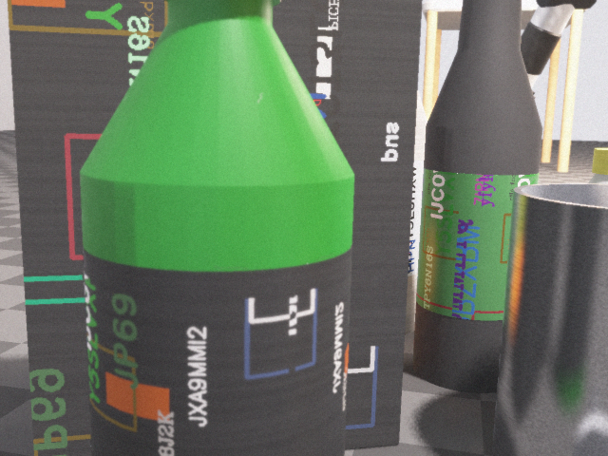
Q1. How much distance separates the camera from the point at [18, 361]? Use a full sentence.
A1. The camera sees the point at [18, 361] at a depth of 14.2 inches.

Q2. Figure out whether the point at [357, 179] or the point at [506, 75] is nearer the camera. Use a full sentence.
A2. Of the point at [506, 75] and the point at [357, 179], the camera is closer to the point at [357, 179].

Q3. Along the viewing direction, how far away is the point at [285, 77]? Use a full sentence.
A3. The point at [285, 77] lies at roughly 5.9 inches from the camera.

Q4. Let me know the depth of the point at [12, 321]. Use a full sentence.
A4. The estimated depth of the point at [12, 321] from the camera is 16.8 inches.

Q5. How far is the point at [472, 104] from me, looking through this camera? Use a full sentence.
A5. From where the picture was taken, the point at [472, 104] is about 12.3 inches away.

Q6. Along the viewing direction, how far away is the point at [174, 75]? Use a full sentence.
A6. The point at [174, 75] has a depth from the camera of 5.6 inches.

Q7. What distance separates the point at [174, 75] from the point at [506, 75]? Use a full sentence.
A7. The straight-line distance between the point at [174, 75] and the point at [506, 75] is 8.6 inches.

